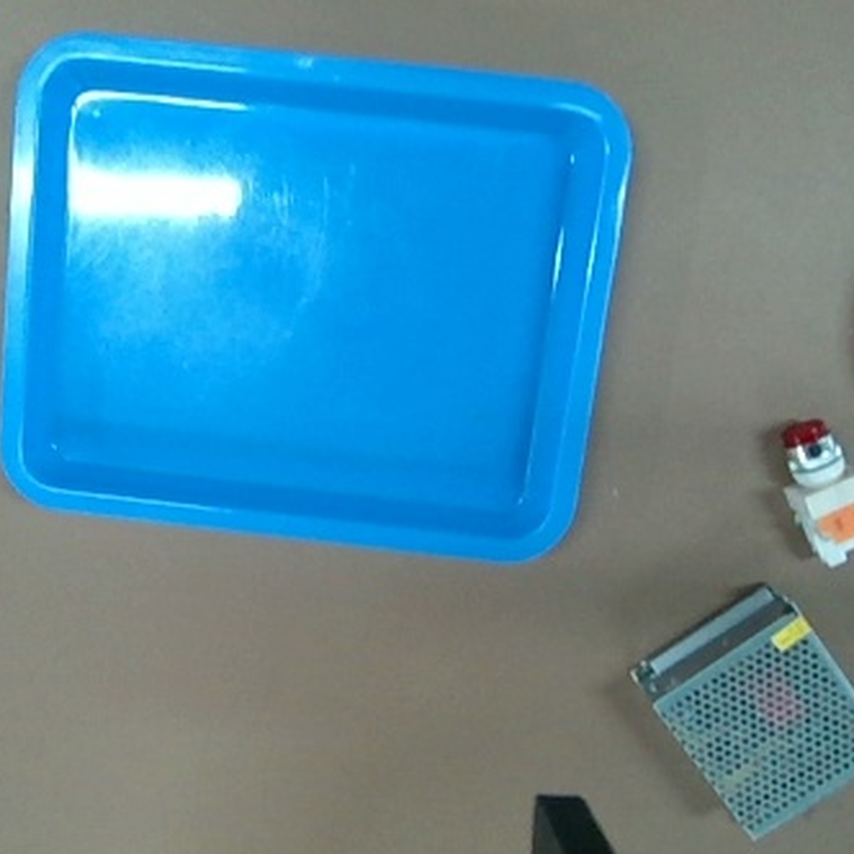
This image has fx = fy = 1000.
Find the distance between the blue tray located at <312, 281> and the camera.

I'd estimate 57.6 centimeters.

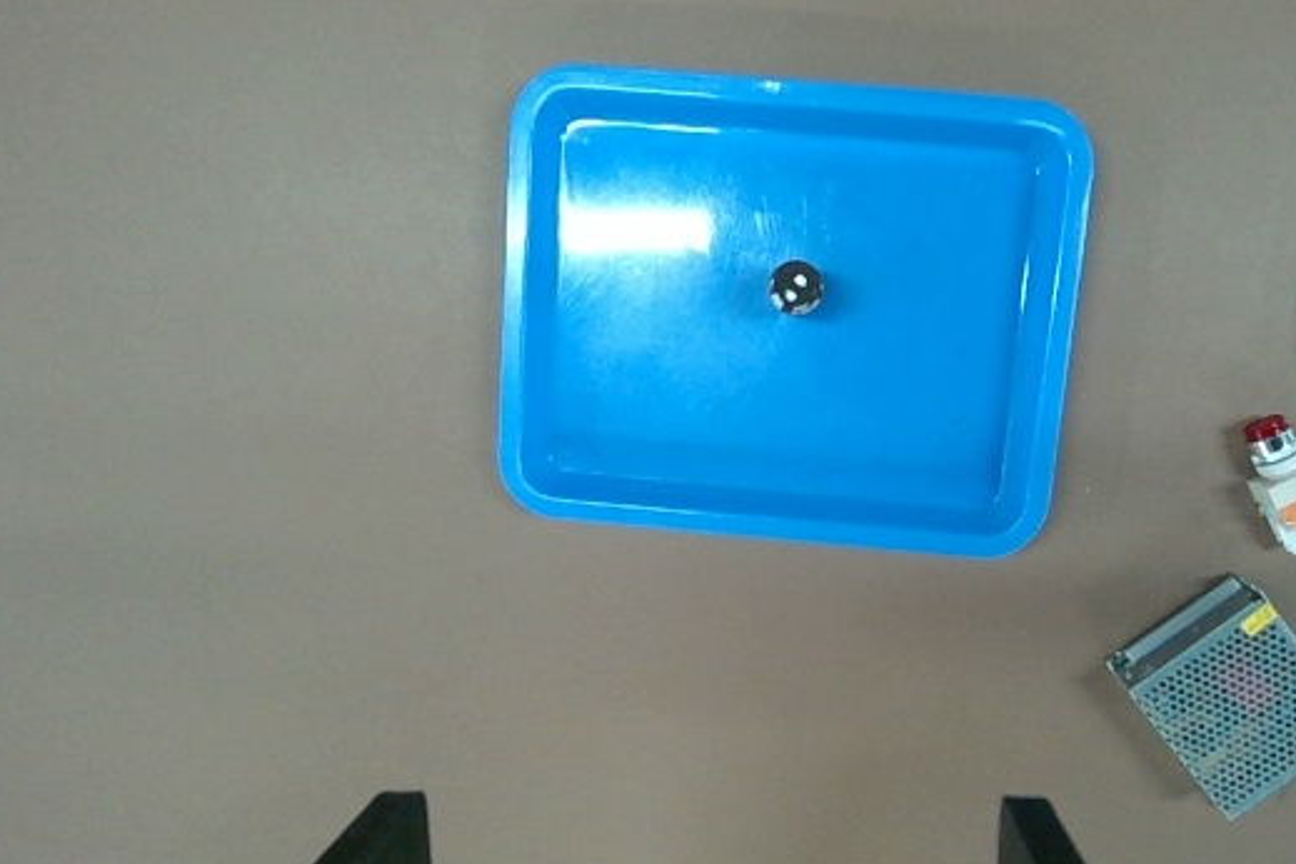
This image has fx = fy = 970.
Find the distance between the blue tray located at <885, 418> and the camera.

I'd estimate 59.9 centimeters.

